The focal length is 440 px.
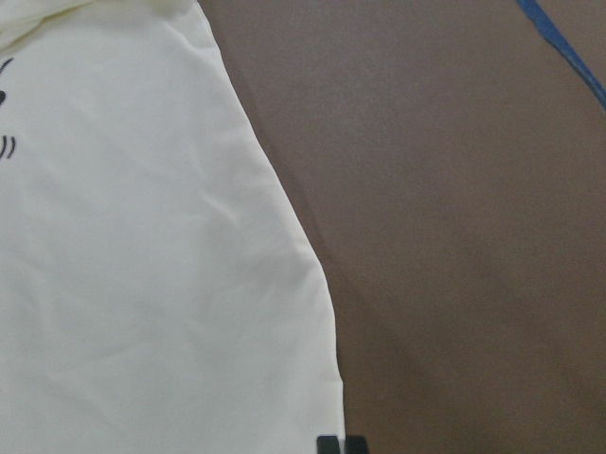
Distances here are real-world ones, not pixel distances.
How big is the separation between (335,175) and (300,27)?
0.110 meters

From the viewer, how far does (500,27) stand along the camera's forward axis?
257mm

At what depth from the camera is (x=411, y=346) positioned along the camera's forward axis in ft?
0.664

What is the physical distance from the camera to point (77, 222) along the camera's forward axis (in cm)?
25.6

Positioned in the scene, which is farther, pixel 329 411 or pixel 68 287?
pixel 68 287

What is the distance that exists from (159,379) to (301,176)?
0.128m

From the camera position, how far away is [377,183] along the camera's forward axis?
23.5 cm

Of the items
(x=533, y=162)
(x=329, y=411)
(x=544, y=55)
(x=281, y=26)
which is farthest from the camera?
(x=281, y=26)

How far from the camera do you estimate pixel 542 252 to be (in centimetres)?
20.8

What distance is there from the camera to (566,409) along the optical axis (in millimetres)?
184

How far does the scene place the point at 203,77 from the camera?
0.280m

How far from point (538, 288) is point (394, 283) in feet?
0.215

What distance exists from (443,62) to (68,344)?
0.260 meters

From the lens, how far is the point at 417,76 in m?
0.255

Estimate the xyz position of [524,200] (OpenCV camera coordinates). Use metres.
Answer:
(0.110, -0.013, 0.219)

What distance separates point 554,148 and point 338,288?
0.438 ft

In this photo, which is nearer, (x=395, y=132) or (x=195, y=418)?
(x=195, y=418)

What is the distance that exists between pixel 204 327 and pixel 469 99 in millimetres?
189

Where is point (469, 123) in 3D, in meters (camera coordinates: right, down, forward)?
(0.090, -0.056, 0.239)

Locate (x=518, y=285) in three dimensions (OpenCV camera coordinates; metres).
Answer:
(0.100, 0.028, 0.205)

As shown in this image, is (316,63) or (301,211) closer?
(301,211)

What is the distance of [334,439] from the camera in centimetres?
14.9

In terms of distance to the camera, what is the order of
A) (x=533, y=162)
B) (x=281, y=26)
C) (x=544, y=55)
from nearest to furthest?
(x=533, y=162) < (x=544, y=55) < (x=281, y=26)
